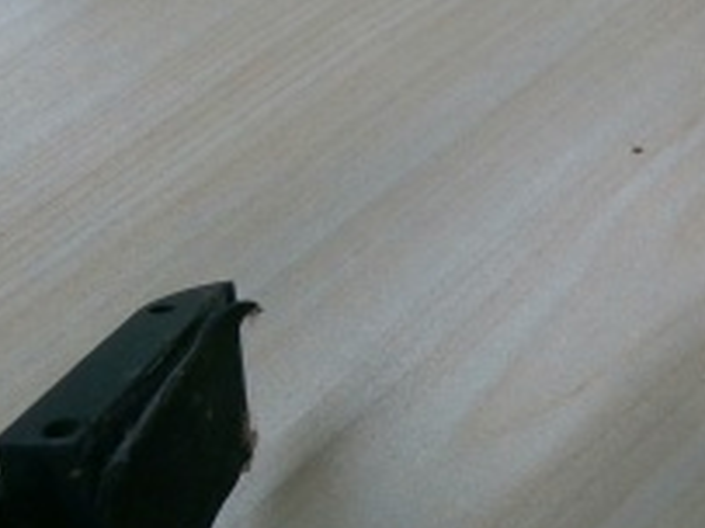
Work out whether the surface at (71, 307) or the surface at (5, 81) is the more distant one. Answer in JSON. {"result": "surface at (5, 81)"}
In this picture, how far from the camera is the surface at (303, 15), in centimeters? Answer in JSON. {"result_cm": 16.1}
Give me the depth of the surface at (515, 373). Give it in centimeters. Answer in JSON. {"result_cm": 12.1}
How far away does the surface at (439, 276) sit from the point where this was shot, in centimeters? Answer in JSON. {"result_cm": 13.1}
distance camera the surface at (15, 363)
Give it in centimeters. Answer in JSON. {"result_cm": 13.5}
